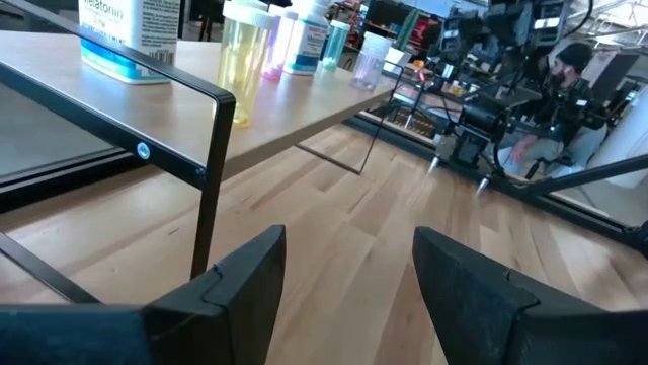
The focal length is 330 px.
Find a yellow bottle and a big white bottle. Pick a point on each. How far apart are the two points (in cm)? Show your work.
Yellow bottle: at (246, 51), depth ~ 16.3 cm
Big white bottle: at (133, 41), depth ~ 18.0 cm
Gap across the image ~ 6.8 cm
Depth gap = 18.0 - 16.3 = 1.7 cm
Straight-line distance = sqrt(gap across the image**2 + depth gap**2) = sqrt(6.8**2 + 1.7**2) = 7.0 cm
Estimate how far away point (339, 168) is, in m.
0.538
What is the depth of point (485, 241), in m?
0.472
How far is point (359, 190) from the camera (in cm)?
49.4
